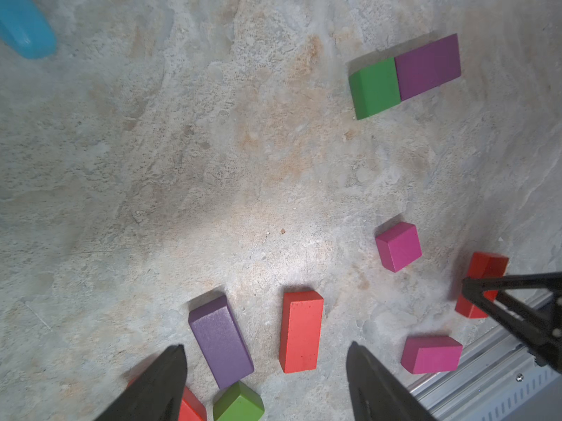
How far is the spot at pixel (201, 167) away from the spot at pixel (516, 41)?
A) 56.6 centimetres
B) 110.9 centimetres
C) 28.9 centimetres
C

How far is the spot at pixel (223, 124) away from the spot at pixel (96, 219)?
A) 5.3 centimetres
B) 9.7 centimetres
B

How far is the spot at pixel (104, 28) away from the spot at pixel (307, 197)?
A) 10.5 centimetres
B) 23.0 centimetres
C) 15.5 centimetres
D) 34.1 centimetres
C

